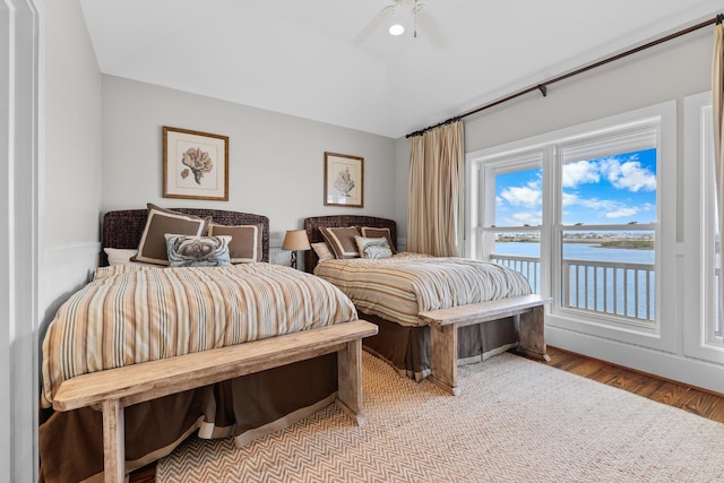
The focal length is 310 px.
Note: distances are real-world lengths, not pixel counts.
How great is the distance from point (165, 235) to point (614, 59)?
3.87m

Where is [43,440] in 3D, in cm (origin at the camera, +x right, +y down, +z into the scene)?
(-114, 71, 112)

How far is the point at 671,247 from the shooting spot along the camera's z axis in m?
2.19

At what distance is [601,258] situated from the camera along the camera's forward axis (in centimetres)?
283

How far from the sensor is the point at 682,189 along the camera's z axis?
2146 millimetres

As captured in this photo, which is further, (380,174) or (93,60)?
(380,174)

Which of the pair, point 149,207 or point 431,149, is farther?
point 431,149

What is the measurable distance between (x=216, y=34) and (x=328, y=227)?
221cm

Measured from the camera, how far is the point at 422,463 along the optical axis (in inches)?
53.8

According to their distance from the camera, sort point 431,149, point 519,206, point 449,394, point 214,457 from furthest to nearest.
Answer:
point 431,149 → point 519,206 → point 449,394 → point 214,457

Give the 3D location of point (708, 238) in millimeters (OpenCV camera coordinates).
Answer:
(2272, -22, 2057)

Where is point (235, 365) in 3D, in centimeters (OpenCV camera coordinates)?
(-51, 50, 126)

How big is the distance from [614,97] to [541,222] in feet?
3.75

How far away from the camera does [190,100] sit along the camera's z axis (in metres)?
3.18

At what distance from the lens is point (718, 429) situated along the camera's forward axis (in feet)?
5.28

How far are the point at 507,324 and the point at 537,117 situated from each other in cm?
195

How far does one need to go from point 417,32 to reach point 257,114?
6.20 ft

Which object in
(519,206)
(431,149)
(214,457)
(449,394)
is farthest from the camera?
(431,149)

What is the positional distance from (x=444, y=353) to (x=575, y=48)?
2.66 metres

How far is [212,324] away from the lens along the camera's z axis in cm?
137

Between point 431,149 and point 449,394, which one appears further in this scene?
point 431,149

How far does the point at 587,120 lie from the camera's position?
262 centimetres

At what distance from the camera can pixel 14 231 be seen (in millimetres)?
1081
